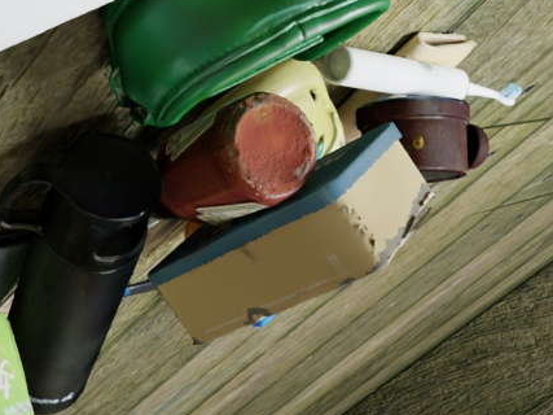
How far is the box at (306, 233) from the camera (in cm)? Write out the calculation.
Opposite edges: (175, 317), (419, 174)
Real span parallel to the image plane ≈ 16.4 cm
Apparent span = √((419 - 175)² + (317 - 174)²) = 283 px
Focal length ≈ 1190 px
Distance from the camera = focal length × real span / apparent span = 1190 × 16.4 / 283 = 69.0 cm
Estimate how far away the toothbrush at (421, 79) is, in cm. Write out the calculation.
Opposite edges: (322, 61), (516, 100)
Real span parallel to the image plane ≈ 14.3 cm
Apparent span = √((516 - 322)² + (100 - 61)²) = 198 px
Distance from the camera = focal length × real span / apparent span = 1190 × 14.3 / 198 = 85.9 cm
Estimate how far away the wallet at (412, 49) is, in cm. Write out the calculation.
Opposite edges: (343, 135), (475, 41)
Real span parallel to the image plane ≈ 12.4 cm
Apparent span = √((475 - 343)² + (135 - 41)²) = 162 px
Distance from the camera = focal length × real span / apparent span = 1190 × 12.4 / 162 = 91.1 cm
